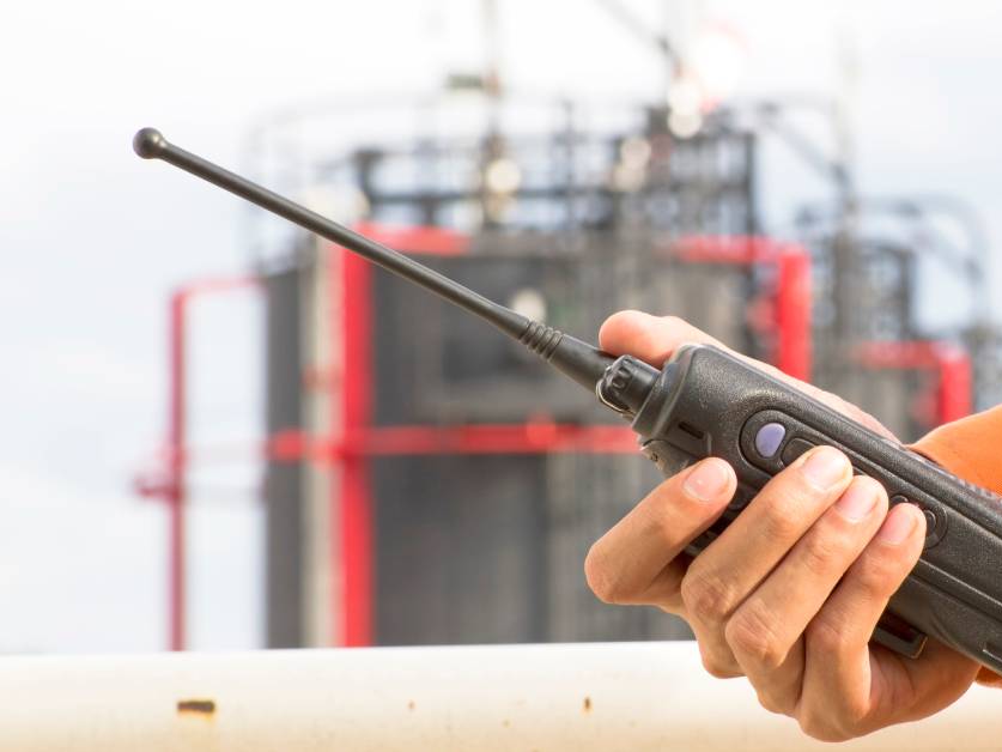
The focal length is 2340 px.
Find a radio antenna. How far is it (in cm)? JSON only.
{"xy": [396, 262], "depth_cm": 59.8}
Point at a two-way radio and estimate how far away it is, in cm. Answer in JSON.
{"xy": [766, 430], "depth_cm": 61.3}
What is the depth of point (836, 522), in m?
0.60
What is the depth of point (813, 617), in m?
0.62
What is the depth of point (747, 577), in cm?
60.7
